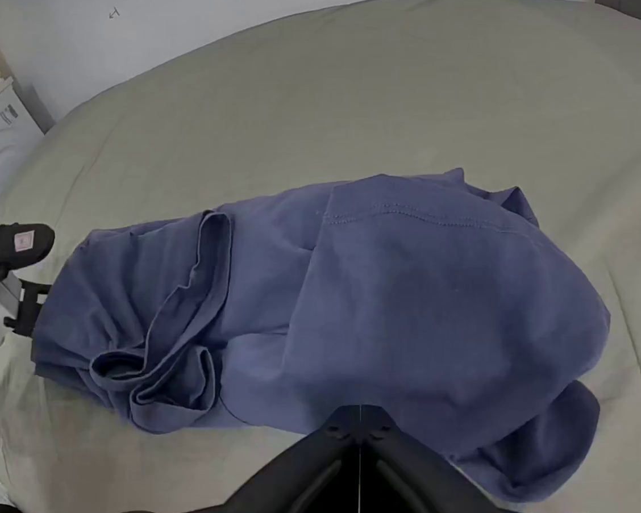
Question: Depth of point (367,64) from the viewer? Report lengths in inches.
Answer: 14.6 inches.

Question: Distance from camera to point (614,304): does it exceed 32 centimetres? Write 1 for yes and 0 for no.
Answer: 0

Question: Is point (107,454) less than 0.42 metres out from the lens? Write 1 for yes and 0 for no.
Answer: 1

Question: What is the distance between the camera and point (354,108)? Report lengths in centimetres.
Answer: 30.6 centimetres.

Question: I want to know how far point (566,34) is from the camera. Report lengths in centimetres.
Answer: 33.3 centimetres.

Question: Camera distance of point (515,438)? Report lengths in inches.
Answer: 3.8 inches.

